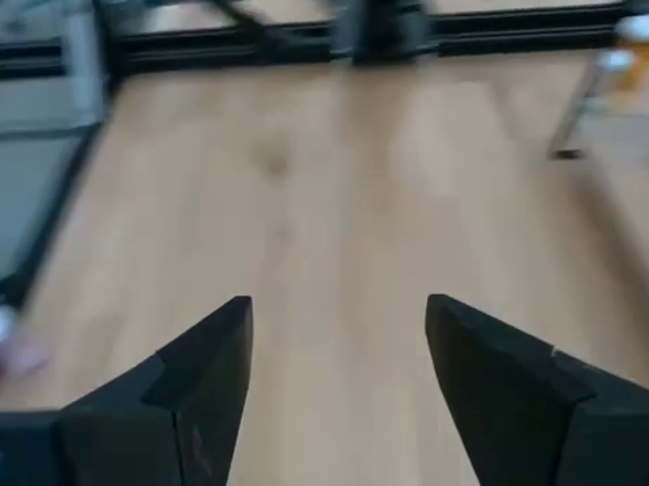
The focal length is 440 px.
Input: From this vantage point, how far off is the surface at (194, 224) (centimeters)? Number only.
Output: 43.0
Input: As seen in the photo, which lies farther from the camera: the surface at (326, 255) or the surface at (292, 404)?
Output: surface at (326, 255)
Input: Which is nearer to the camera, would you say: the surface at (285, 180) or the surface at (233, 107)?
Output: surface at (285, 180)
